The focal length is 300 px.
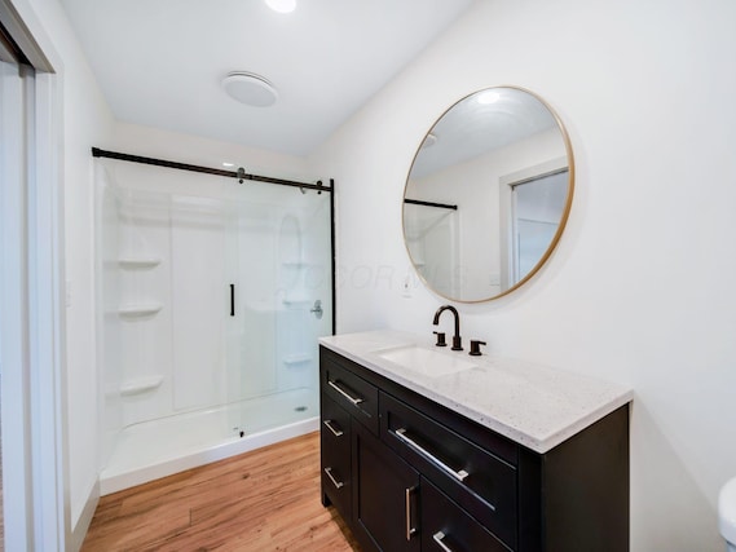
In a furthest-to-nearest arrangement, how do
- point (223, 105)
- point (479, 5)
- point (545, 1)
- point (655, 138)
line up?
1. point (223, 105)
2. point (479, 5)
3. point (545, 1)
4. point (655, 138)

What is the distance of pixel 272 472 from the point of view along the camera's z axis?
1978 mm

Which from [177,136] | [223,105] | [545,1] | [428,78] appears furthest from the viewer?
[177,136]

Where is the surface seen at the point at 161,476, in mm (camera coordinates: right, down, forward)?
(-1295, 1267, 1971)

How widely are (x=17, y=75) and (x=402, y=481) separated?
6.88 feet

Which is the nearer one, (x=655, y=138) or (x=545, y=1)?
(x=655, y=138)

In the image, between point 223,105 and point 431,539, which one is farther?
point 223,105

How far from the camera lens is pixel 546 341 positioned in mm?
1113

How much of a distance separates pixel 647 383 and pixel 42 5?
99.9 inches

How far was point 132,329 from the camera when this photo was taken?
2545mm

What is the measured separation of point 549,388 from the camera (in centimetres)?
91

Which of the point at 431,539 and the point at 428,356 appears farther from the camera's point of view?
the point at 428,356

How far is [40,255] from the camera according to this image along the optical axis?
127 centimetres

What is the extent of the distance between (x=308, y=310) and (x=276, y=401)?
31.8 inches

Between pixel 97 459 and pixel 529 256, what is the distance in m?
2.60

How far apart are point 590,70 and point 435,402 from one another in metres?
1.24

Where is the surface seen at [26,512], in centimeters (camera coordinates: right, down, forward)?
(-131, 91, 124)

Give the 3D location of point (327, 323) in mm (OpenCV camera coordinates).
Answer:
(-343, 426, 2675)

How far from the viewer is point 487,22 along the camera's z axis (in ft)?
4.36

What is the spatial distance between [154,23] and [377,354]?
1940 mm

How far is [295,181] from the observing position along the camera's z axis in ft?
8.49

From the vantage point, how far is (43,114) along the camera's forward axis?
1283mm

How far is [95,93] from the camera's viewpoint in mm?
1959
